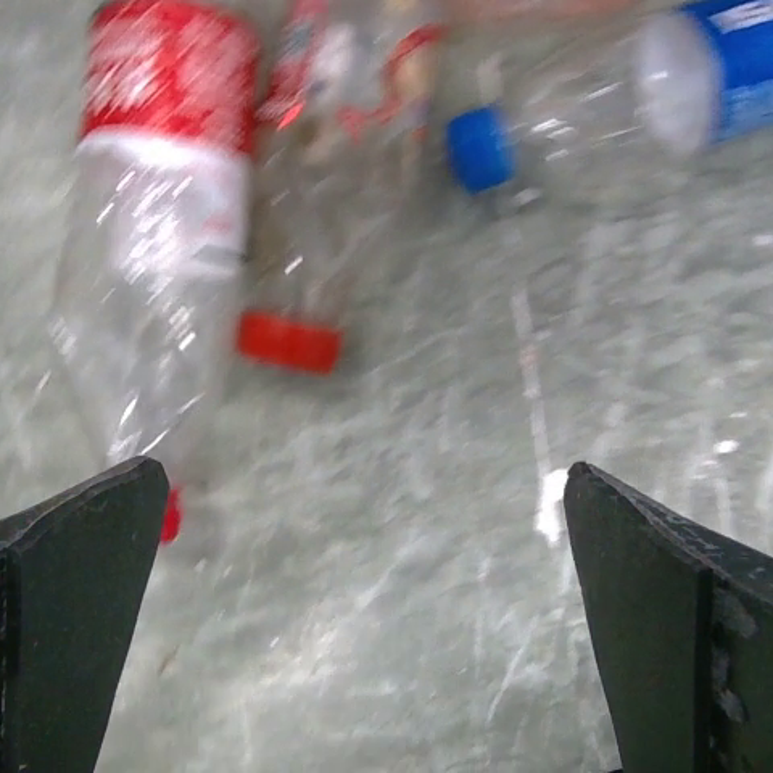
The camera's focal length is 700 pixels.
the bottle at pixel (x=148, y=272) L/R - left
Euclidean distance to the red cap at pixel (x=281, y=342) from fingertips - 4.6 inches
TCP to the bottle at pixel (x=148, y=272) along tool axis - 3.8 inches
